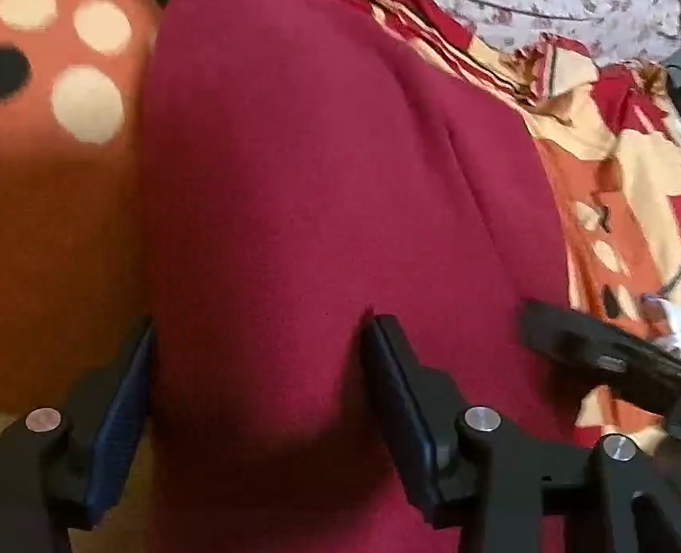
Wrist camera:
the spot at pixel x=292, y=345 z-depth - 10.7 cm
closest to lens, the spot at pixel x=302, y=235 or the spot at pixel x=560, y=241 - the spot at pixel x=302, y=235
range to the spot at pixel x=0, y=424 - 10.8 cm
distance between the spot at pixel x=602, y=74 and the spot at pixel x=292, y=345 - 63.9 cm
far object the spot at pixel x=602, y=74 vs the spot at pixel x=29, y=6 - the spot at pixel x=602, y=74
